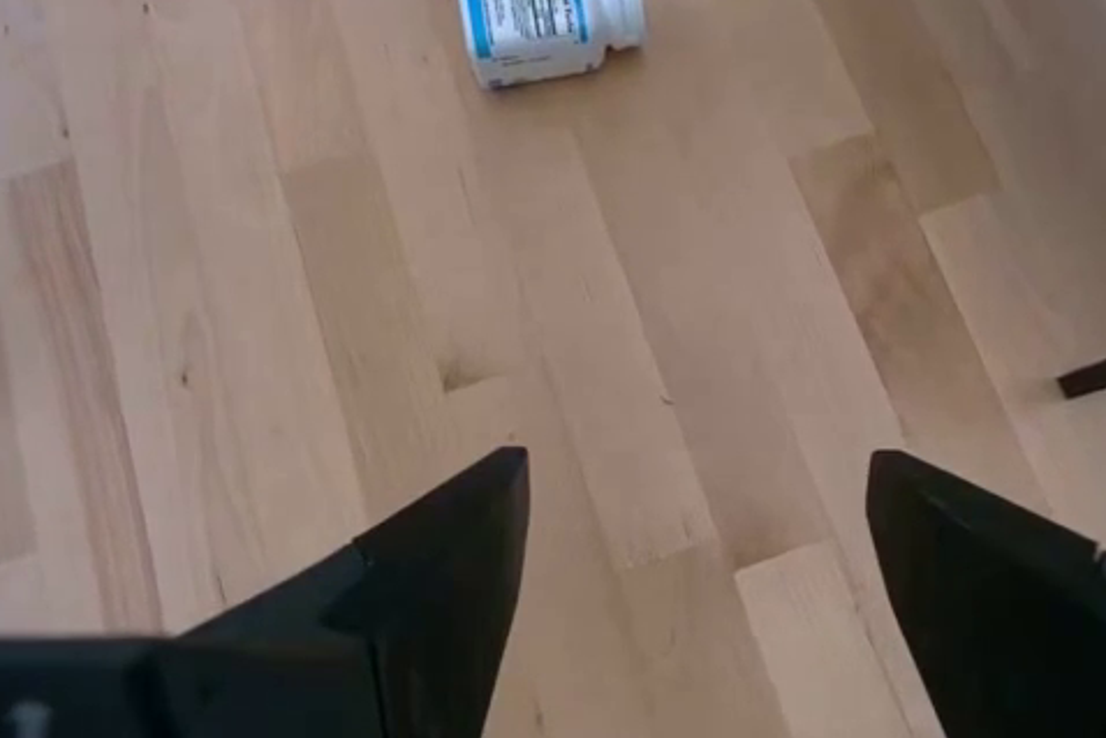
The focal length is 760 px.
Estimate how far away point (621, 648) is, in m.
0.316
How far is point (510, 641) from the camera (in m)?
0.317
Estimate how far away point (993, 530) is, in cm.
7.8
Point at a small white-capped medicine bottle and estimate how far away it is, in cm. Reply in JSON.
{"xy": [554, 10], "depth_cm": 34.1}
